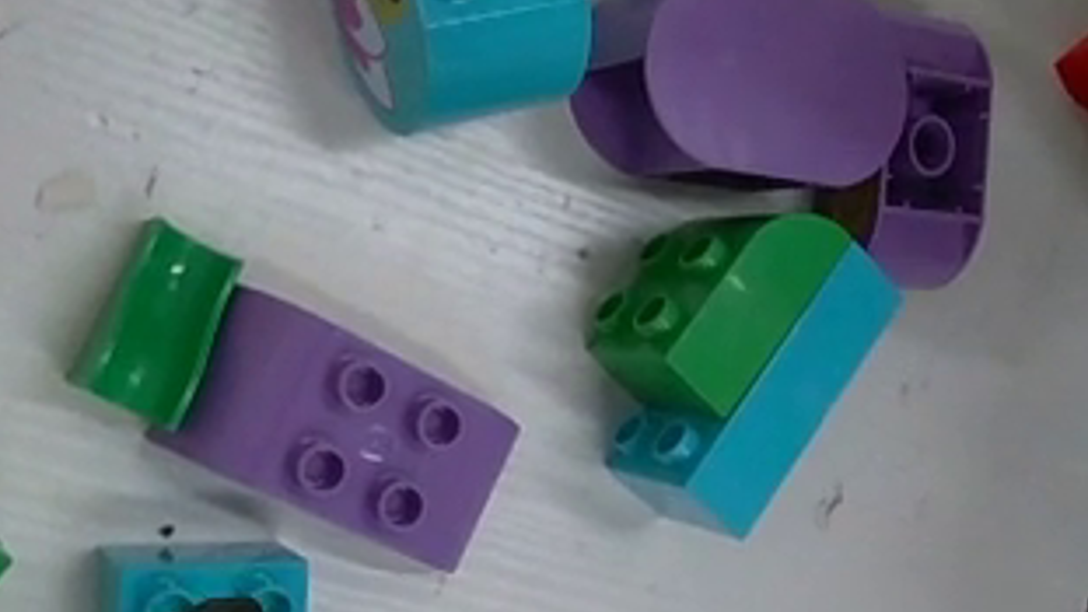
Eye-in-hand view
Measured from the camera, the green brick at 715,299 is 26.3 centimetres away.
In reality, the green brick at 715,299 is 3.5 centimetres wide.
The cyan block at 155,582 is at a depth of 22.5 centimetres.
